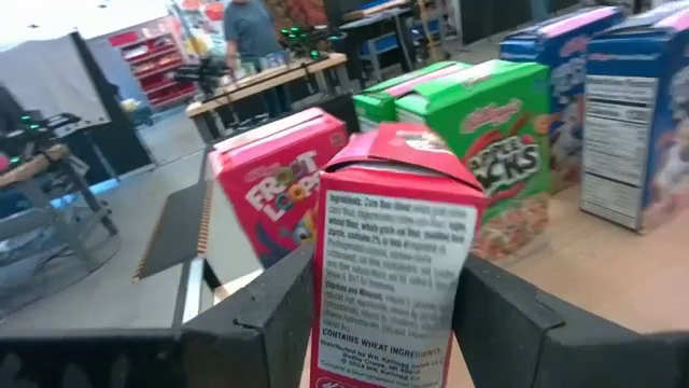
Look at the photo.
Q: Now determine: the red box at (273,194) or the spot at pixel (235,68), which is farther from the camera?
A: spot at pixel (235,68)
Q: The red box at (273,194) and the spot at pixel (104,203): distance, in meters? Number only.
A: 4.684
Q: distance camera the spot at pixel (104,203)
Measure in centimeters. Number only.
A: 398.2
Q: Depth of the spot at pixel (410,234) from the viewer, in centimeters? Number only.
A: 8.5
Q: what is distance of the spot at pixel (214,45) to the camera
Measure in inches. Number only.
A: 155.9
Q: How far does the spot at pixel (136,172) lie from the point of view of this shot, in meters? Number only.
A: 4.504
